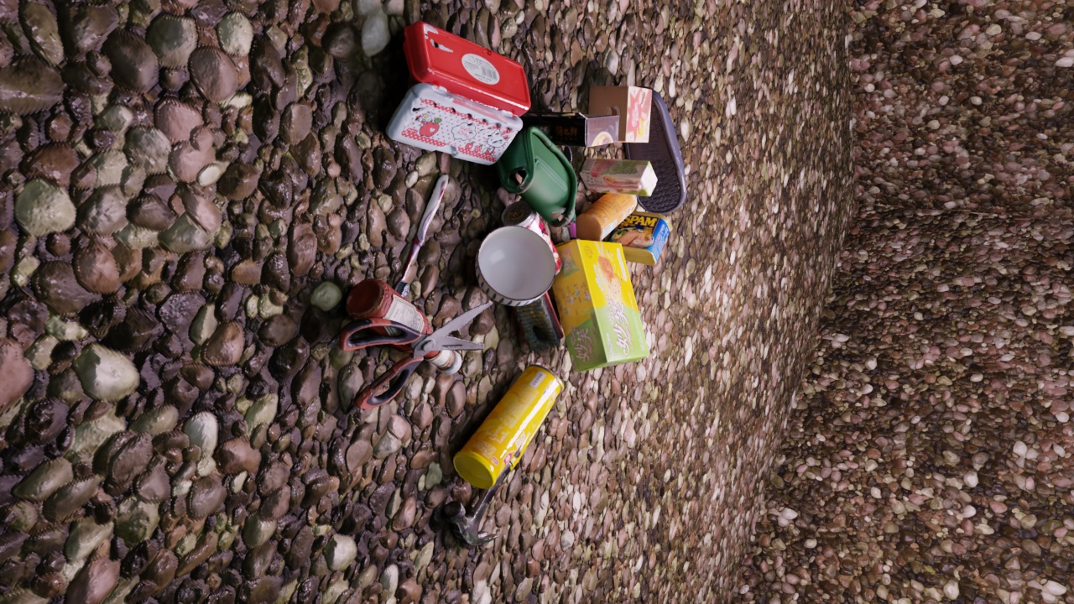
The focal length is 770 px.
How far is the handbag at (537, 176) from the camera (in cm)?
110.8
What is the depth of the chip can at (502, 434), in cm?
118.7
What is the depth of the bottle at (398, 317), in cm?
96.8
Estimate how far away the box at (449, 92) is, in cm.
96.2
